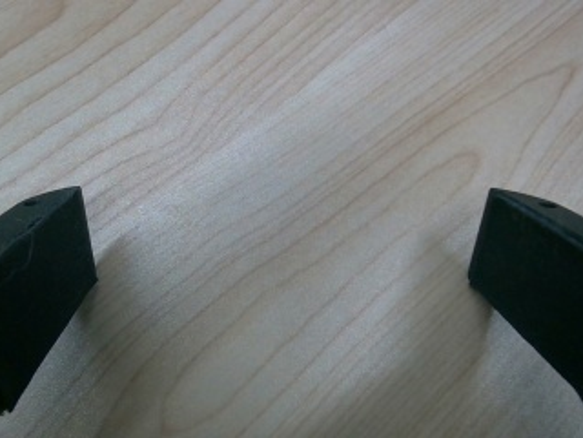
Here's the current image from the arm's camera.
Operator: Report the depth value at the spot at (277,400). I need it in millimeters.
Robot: 86 millimeters.
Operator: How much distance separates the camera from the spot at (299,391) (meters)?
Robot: 0.087 meters.
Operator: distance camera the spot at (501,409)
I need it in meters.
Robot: 0.092 meters.
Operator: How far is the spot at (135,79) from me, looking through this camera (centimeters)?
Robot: 11.0 centimeters.
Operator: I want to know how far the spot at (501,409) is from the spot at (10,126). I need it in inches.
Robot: 5.5 inches.
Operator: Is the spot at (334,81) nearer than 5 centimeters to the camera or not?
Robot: No.
